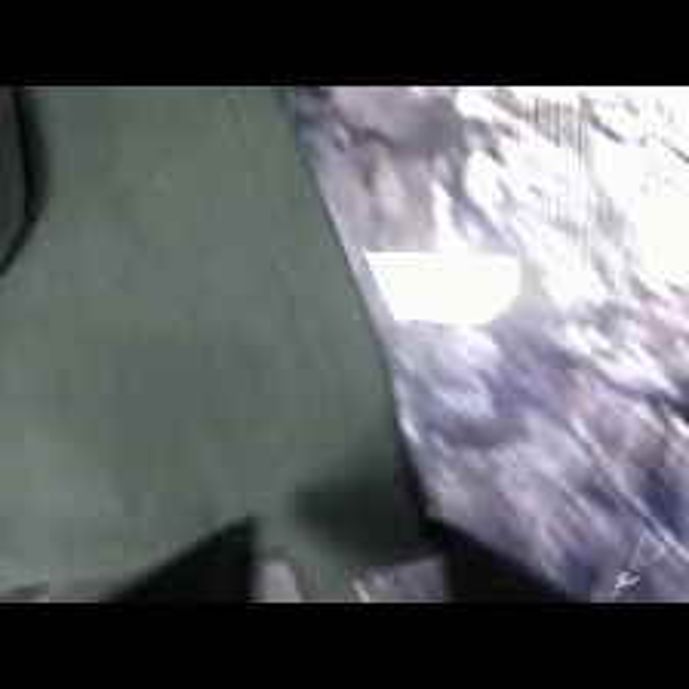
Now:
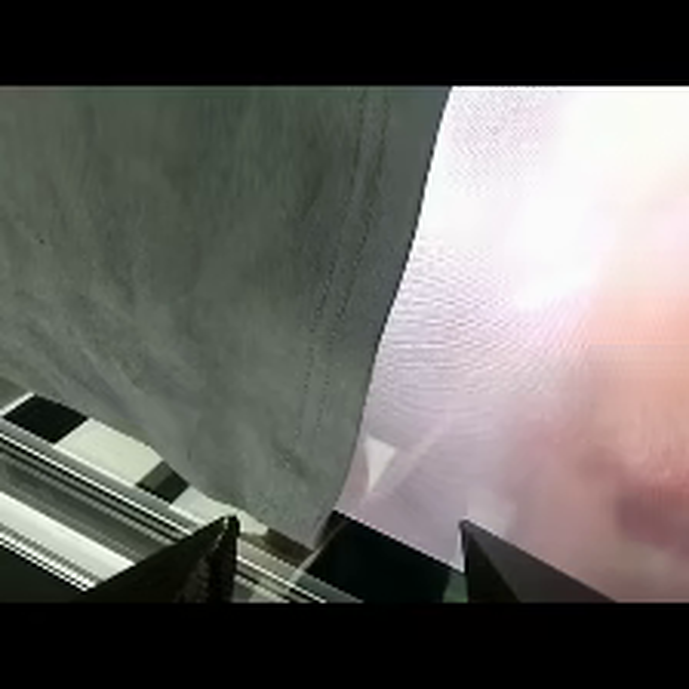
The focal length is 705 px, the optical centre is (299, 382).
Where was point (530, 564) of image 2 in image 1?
on the gripper
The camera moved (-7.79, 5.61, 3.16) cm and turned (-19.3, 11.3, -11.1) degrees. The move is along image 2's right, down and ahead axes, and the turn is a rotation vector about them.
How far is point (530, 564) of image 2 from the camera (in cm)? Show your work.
Match in image 1: it moves with the camera, so can't triangulate
Depth ~ 15.7 cm
